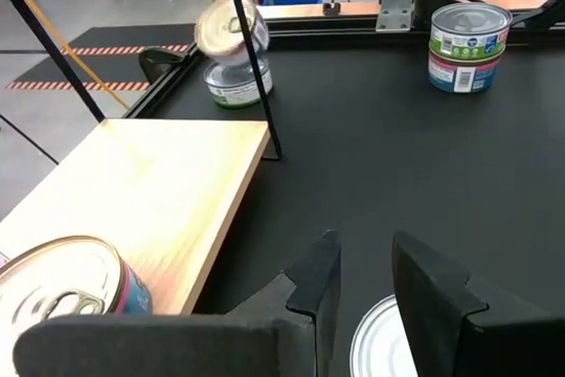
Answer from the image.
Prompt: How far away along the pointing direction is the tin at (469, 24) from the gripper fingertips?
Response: Approximately 32.0 centimetres

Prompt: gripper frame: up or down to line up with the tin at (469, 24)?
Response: Up

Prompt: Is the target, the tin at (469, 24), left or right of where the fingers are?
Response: Right

